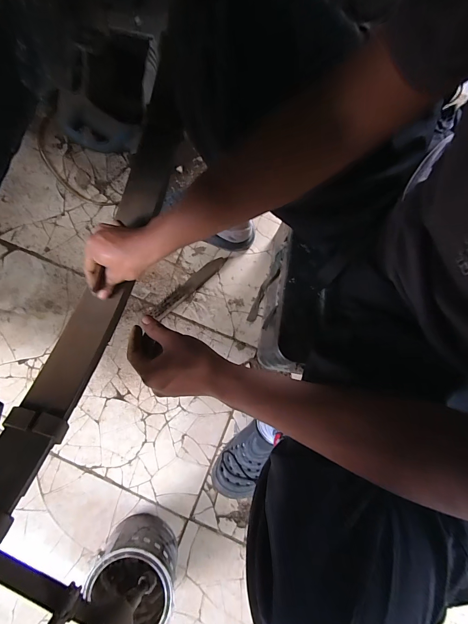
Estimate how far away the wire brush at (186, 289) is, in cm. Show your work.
Edge pixels: (153, 317), (226, 257)
True size parallel to the image plane ≈ 23.5 cm
Apparent size = √((226 - 153)² + (317 - 257)²) = 94 px
Focal length ≈ 310 px
Depth = focal length · true size / apparent size = 310 · 23.5 / 94 = 77.5 cm
